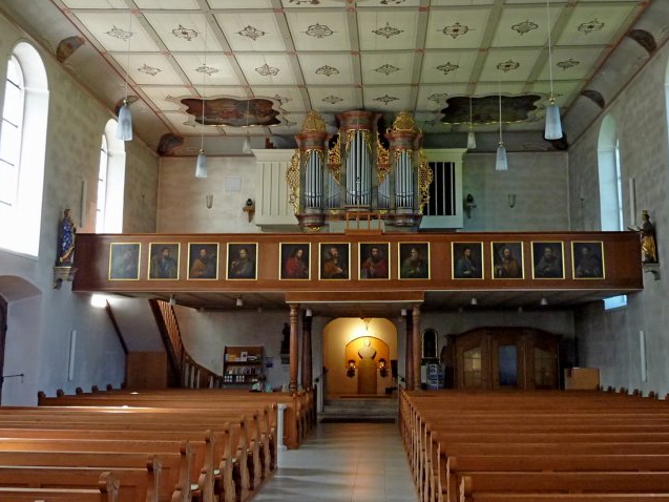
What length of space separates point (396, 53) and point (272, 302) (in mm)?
7549

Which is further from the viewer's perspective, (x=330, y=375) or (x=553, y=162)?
(x=330, y=375)

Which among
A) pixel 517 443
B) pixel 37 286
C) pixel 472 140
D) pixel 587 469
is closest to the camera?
pixel 587 469

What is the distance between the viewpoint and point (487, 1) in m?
13.3

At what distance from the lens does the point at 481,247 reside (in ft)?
51.1

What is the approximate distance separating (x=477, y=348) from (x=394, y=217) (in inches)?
203

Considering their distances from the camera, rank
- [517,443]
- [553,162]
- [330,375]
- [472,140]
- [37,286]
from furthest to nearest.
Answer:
[330,375] → [553,162] → [472,140] → [37,286] → [517,443]

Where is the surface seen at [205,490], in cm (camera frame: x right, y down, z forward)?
(-123, 229, 706)

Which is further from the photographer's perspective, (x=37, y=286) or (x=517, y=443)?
(x=37, y=286)

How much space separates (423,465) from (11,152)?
975 cm

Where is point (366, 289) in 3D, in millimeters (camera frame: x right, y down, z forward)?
(674, 815, 15676)

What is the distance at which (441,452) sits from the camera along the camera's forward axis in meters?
6.32

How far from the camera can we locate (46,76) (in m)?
14.4

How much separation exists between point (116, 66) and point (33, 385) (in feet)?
23.4

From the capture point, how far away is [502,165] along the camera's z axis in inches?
556

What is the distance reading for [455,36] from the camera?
14.8 metres

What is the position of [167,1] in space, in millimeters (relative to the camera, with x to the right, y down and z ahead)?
(-3051, -4561, 13371)

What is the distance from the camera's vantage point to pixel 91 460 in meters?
5.74

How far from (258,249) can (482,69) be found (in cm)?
649

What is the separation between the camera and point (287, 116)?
19965 mm

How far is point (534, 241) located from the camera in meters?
15.5

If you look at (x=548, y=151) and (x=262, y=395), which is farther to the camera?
(x=548, y=151)

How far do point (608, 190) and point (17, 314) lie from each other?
13.5m
